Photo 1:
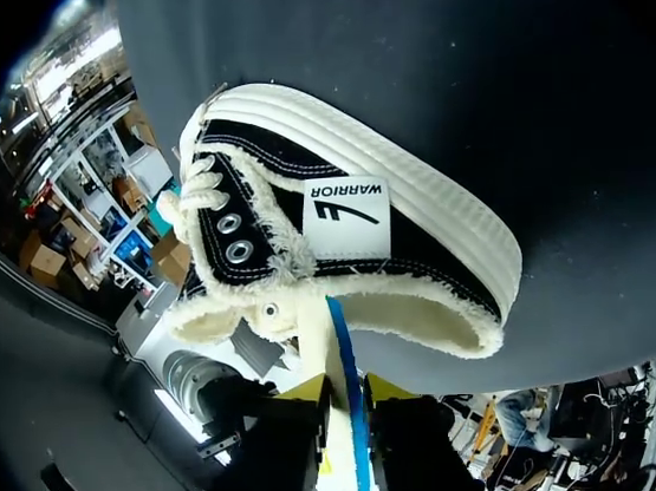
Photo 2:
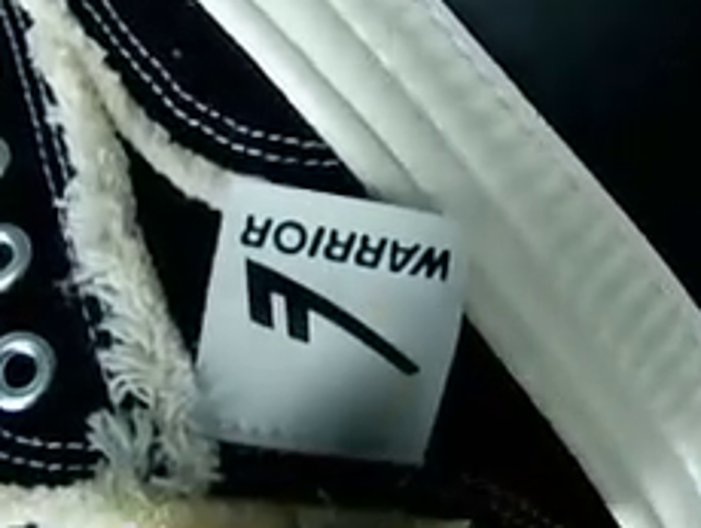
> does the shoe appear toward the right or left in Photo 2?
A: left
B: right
A
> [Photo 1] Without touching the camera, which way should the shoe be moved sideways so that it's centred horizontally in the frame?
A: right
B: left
B
